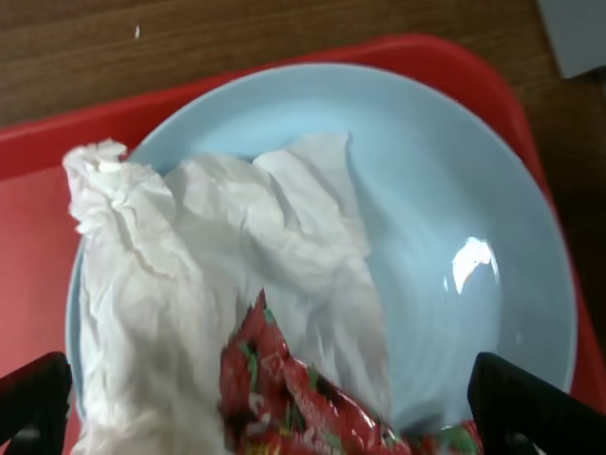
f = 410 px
Tell me which of the spot at (x=253, y=175) and the plate at (x=463, y=201) is more distant from the lens. Reply in plain English.
Looks like the plate at (x=463, y=201).
Report the depth value at the spot at (x=432, y=247). A rough figure will do. Reply in plain English.
It's about 7 inches away.
Distance of the spot at (x=476, y=339) from the lens? A rough figure will do. Reply in plain English.
It's roughly 7 inches from the lens.
Say how far the spot at (x=476, y=339) is from the spot at (x=9, y=108). A rough figure will do. Reply in plain English.
They're about 8 inches apart.
Find the real distance, not the image one, between the spot at (x=432, y=247) and the plate at (x=463, y=201). A rough figure will do. Reply in plain English.
Roughly 1 inch.
For this image, determine the depth of the spot at (x=390, y=407). A rough figure will do. Reply in plain English.
Roughly 6 inches from the viewpoint.
Does the spot at (x=9, y=108) sit beyond the 3 inches mark from the camera? Answer yes or no.
yes
